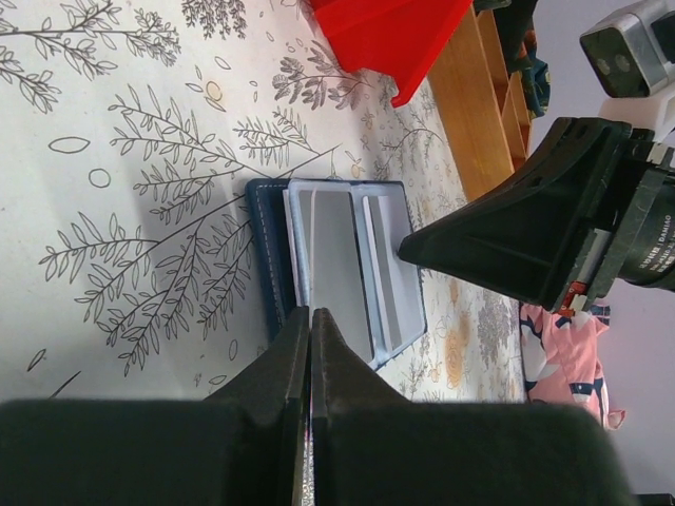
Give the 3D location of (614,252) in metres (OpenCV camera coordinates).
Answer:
(0.136, 0.000, 0.227)

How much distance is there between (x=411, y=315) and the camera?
10.92 inches

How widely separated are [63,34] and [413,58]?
0.546 feet

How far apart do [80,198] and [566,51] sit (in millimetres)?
696

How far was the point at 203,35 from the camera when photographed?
0.547 ft

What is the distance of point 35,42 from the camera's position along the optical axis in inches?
4.46

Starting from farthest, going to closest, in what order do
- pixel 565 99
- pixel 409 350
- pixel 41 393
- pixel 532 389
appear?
1. pixel 565 99
2. pixel 532 389
3. pixel 409 350
4. pixel 41 393

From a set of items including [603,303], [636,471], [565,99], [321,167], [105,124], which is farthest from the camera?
[636,471]

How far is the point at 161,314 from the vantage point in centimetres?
13.7

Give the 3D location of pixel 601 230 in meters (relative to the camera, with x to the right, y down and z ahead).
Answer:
(0.129, -0.011, 0.227)

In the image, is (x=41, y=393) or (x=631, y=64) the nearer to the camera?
(x=41, y=393)

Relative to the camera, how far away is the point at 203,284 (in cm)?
15.3

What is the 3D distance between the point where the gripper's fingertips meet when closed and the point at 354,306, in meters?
0.070

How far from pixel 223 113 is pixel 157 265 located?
6.7 cm

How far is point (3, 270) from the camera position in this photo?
0.101m

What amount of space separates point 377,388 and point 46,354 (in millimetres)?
82

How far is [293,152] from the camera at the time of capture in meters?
0.208

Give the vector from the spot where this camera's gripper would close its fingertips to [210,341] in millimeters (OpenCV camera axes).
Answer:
(-35, 10, 4)

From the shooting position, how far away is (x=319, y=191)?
0.200 meters

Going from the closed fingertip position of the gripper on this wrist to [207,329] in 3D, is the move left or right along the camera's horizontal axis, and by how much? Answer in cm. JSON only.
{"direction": "left", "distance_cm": 3.6}

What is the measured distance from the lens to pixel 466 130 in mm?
410

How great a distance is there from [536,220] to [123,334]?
0.211 meters

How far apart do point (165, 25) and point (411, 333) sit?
0.204 m

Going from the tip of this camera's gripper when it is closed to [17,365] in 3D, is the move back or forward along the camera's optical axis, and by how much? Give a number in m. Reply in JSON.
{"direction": "back", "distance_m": 0.048}

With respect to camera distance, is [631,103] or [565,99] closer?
[631,103]

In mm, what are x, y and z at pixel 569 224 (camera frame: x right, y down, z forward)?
(119, -15, 238)
